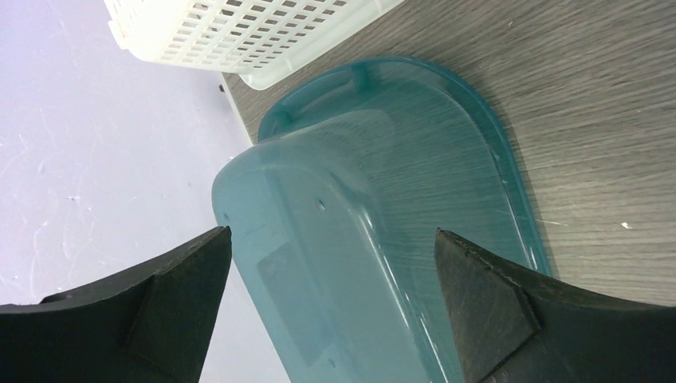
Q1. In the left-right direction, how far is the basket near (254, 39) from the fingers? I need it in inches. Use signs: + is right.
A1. -2.1

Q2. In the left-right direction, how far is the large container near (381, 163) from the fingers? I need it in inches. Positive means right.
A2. +1.3

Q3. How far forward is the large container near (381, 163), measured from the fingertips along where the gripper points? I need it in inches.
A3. 3.7

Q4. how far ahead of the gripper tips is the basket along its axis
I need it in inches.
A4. 5.5

